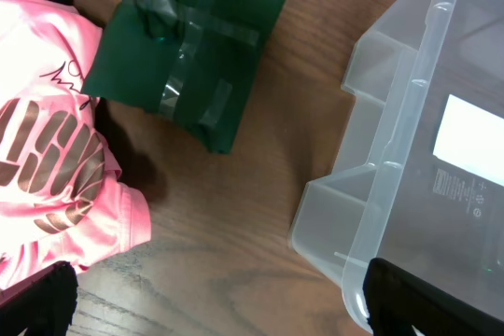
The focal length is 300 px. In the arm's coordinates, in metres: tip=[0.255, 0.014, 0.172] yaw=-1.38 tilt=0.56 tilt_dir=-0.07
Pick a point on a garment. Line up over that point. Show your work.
Garment: pixel (36, 208)
Spot straight below the gripper: (180, 223)
Offset right in the image ≈ -0.104 m
Offset up in the image ≈ 0.014 m
Image right, in the arm's axes = (cos(yaw), sin(yaw)) = (cos(-1.38), sin(-1.38)) = (0.190, -0.982)
Image up, in the arm's axes = (-sin(yaw), cos(yaw)) = (0.982, 0.190)
Move = offset right · image right + offset up · image up = -0.104 · (0.190, -0.982) + 0.014 · (0.982, 0.190) = (-0.006, 0.105) m
Goal = tip + move = (0.255, 0.014) + (-0.006, 0.105) = (0.249, 0.119) m
Length of the move = √((-0.006)² + 0.105²) = 0.105 m
Lined up to begin with (within 0.02 m)? 0.105 ≥ 0.02, so no
